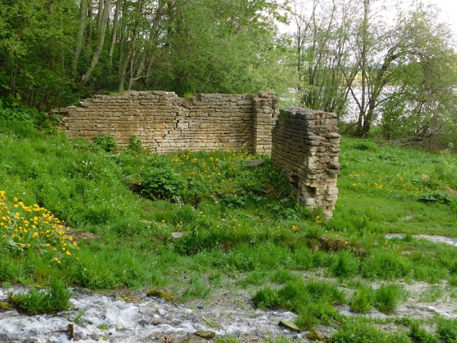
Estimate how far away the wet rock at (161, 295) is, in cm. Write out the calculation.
Endpoints: (147, 291), (174, 298)
True size ≈ 30.4 cm
Size in the image = sqrt((174 - 147)^2 + (298 - 291)^2) = 28 px
Focal length ≈ 420 px
Distance = focal length * true size / size in the image = 420 * 30.4 / 28 = 456.0 cm
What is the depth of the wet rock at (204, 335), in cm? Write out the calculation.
Endpoints: (194, 334), (215, 334)
True size ≈ 20.0 cm
Size in the image = 215 - 194 = 21 px
Distance = focal length * true size / size in the image = 420 * 20.0 / 21 = 400.0 cm
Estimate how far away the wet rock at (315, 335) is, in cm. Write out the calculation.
Endpoints: (307, 337), (323, 337)
True size ≈ 15.7 cm
Size in the image = 323 - 307 = 16 px
Distance = focal length * true size / size in the image = 420 * 15.7 / 16 = 412.1 cm
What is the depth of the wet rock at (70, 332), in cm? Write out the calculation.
Endpoints: (69, 323), (70, 339)
True size ≈ 13.5 cm
Size in the image = sqrt((70 - 69)^2 + (339 - 323)^2) = 16 px
Distance = focal length * true size / size in the image = 420 * 13.5 / 16 = 354.4 cm
